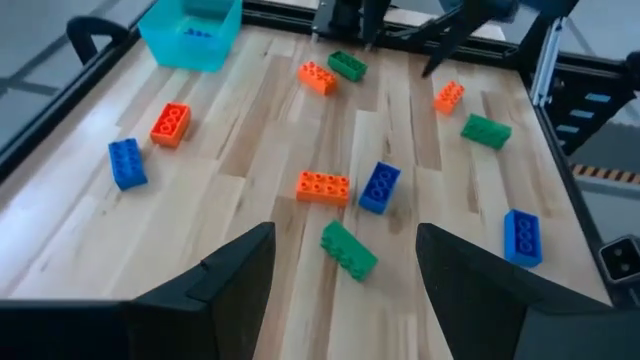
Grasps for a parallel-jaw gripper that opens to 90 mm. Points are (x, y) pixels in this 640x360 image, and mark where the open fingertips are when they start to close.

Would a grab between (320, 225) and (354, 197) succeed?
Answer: No

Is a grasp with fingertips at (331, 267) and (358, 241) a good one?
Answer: Yes

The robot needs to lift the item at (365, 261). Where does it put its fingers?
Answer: [[346, 222], [346, 289]]

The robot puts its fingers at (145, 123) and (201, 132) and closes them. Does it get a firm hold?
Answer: Yes

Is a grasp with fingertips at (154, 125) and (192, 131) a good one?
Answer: Yes

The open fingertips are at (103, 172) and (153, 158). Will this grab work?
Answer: Yes

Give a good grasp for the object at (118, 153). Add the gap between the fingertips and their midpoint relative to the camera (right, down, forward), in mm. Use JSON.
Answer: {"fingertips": [[105, 172], [152, 159]], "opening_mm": 55, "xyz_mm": [-241, -21, 402]}

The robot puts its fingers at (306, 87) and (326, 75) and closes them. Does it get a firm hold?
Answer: Yes

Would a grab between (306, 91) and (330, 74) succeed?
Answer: Yes

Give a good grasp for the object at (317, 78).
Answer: [[294, 82], [342, 82]]

